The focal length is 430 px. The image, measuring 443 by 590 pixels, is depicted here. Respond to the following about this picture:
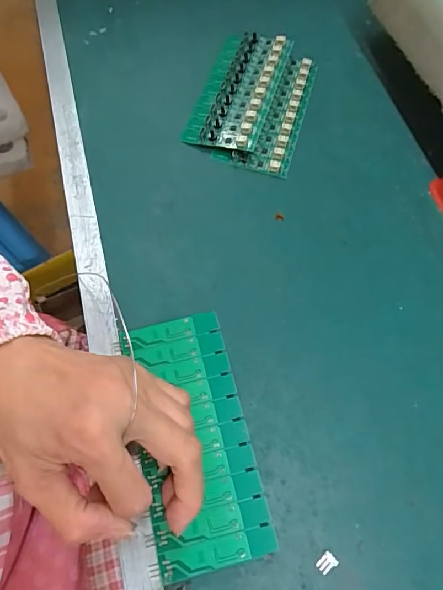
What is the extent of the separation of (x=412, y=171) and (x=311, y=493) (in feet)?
0.855

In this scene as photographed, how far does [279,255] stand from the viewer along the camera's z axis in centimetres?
31.7

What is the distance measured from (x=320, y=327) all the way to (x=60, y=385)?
0.168 meters

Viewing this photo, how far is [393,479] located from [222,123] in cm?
28.7

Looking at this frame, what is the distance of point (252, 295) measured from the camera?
0.995ft

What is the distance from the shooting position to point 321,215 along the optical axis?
12.93 inches

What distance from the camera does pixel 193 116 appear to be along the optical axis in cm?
36.3

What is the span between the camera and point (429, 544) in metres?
0.243

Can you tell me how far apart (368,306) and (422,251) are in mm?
66

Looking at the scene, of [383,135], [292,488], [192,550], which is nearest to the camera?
[192,550]

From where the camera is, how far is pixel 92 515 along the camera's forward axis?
0.199 m

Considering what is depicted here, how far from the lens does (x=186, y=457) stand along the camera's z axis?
210 mm

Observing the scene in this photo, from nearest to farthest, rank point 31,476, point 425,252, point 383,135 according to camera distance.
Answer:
point 31,476 < point 425,252 < point 383,135

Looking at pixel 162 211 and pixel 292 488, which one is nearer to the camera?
pixel 292 488

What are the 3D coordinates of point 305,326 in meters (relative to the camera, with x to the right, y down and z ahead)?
(0.057, 0.021, 0.291)

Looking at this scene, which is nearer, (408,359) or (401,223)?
(408,359)

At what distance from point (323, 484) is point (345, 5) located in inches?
18.03

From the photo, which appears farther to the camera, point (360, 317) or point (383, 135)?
point (383, 135)

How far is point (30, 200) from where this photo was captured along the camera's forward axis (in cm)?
116.9

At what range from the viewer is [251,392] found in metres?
0.269

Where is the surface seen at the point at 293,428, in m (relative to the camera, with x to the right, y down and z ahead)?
(0.044, 0.081, 0.264)

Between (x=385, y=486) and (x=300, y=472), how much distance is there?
50 millimetres

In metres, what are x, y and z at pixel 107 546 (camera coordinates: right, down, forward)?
(-0.095, 0.210, 0.360)
